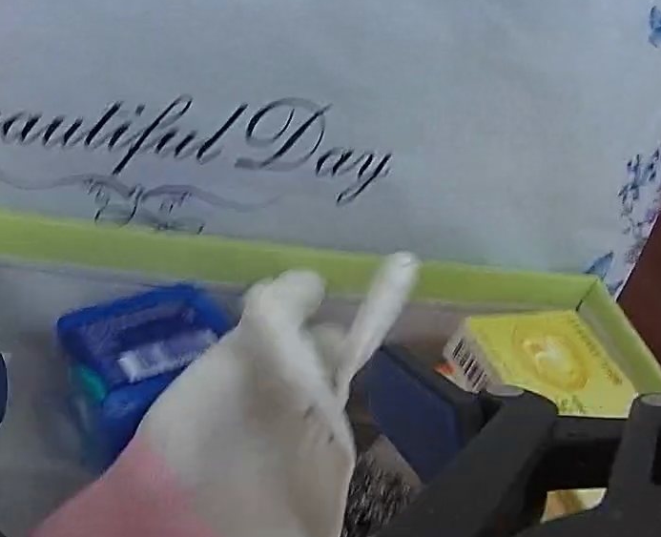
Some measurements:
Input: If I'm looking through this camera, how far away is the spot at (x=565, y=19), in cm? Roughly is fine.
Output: Somewhere near 24 cm.
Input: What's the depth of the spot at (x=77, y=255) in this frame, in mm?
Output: Approximately 232 mm.
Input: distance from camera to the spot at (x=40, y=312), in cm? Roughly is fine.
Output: Looks like 24 cm.
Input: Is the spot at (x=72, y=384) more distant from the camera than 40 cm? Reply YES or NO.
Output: NO
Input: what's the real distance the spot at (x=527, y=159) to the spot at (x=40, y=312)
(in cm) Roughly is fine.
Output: Looks like 19 cm.
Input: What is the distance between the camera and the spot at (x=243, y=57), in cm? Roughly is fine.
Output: That's 21 cm.
